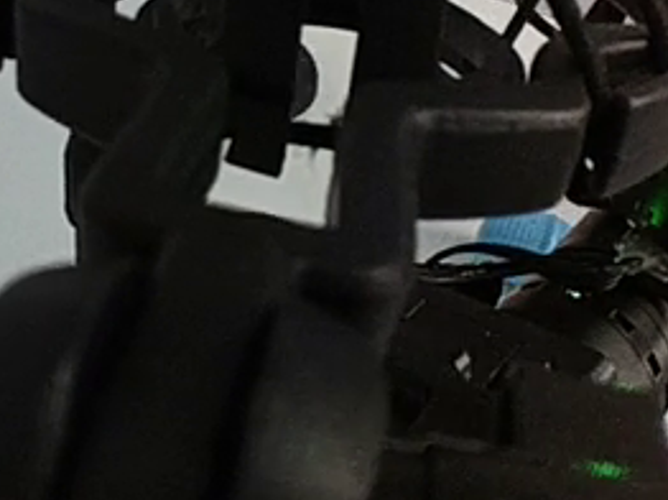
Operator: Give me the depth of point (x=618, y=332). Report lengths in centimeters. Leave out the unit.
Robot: 21.1
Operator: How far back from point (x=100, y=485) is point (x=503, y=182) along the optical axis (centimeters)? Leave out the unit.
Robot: 4.5
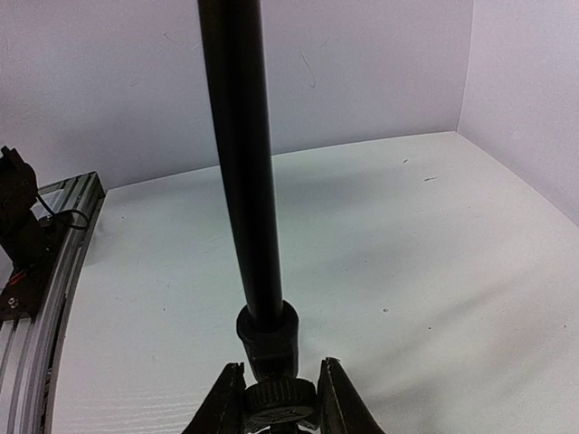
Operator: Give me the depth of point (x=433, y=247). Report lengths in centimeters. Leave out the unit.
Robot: 33.6
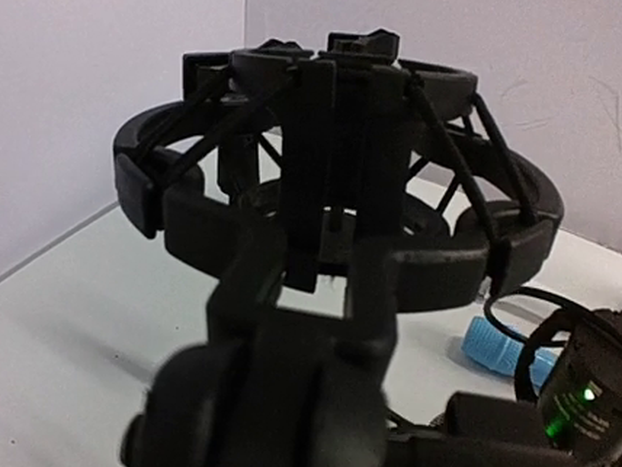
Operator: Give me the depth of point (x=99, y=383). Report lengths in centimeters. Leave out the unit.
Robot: 39.1
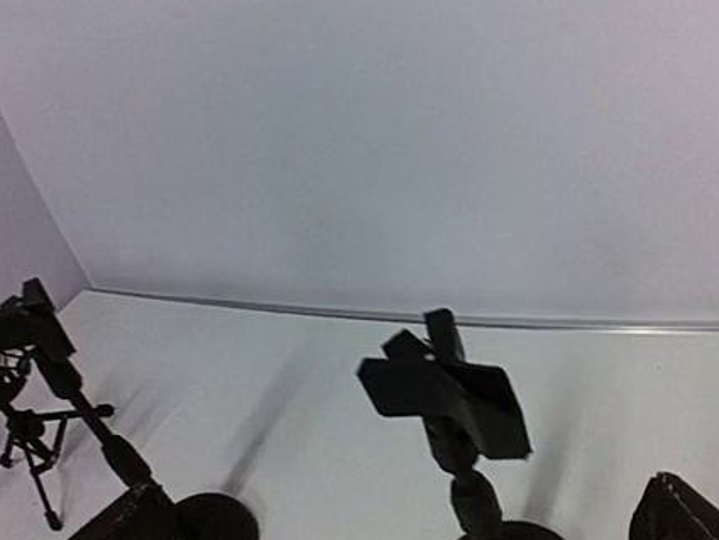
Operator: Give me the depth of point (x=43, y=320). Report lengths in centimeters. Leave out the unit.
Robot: 31.2
